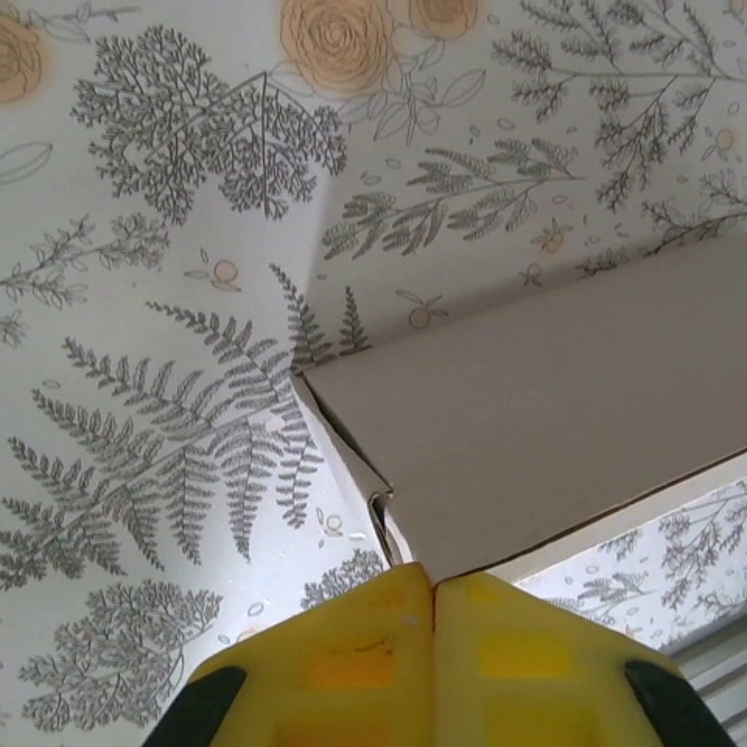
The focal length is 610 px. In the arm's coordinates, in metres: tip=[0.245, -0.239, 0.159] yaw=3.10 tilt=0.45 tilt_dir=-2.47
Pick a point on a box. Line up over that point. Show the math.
Box: at (517, 434)
Going straight down, the gripper lands at: (300, 412)
Error right in the image ≈ 0.031 m
Error up in the image ≈ 0.015 m, after correcting for the viewing angle (in raw pixels, the point is below the landing spot)
Image right, in the arm's axes = (cos(yaw), sin(yaw)) = (cos(3.10), sin(3.10)) = (-0.999, 0.042)
Image up, in the arm's axes = (-sin(yaw), cos(yaw)) = (-0.042, -0.999)
Move = error right * image right + error up * image up = 0.031 * (-0.999, 0.042) + 0.015 * (-0.042, -0.999) = (-0.032, -0.014) m
Goal = tip + move = (0.245, -0.239) + (-0.032, -0.014) = (0.213, -0.253) m
Length of the move = sqrt((-0.032)^2 + (-0.014)^2) = 0.035 m
Lined up to begin with (within 0.02 m)? 0.035 >= 0.02, so no
